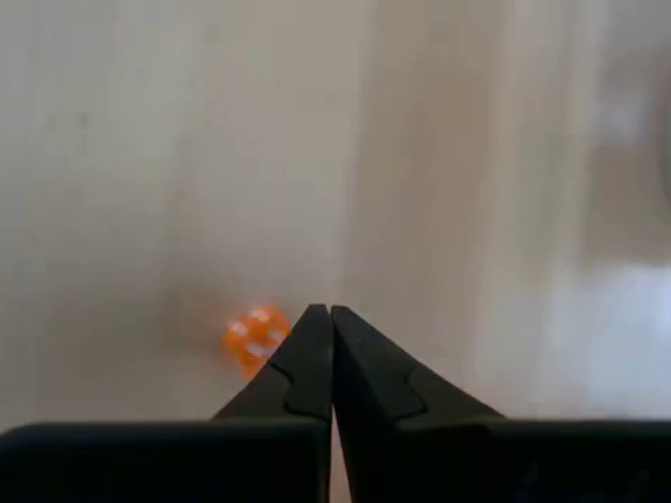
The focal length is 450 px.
Checking the small orange die at column 250, row 336 against the spot at pixel column 442, row 261, the farther from the camera turns out to be the spot at pixel column 442, row 261.
Measured from the camera, the spot at pixel column 28, row 249 is 3.5in away.
In the real scene, the spot at pixel column 46, row 25 and the small orange die at column 250, row 336 are separated by 3.3in, point to point.
In camera coordinates, the spot at pixel column 434, row 331 has a depth of 5.5in.
The spot at pixel column 380, row 278 lies at roughly 5.2in from the camera.
